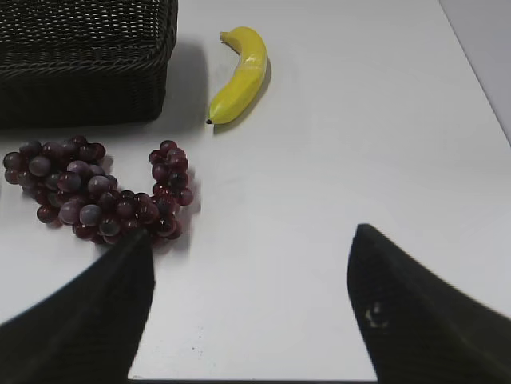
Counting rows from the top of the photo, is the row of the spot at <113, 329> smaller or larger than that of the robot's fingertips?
Larger.
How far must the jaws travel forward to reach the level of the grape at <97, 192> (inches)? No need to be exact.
8 inches.
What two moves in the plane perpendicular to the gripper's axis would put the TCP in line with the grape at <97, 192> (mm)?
133 millimeters to the left / 81 millimeters down.
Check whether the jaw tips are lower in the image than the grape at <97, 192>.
Yes.
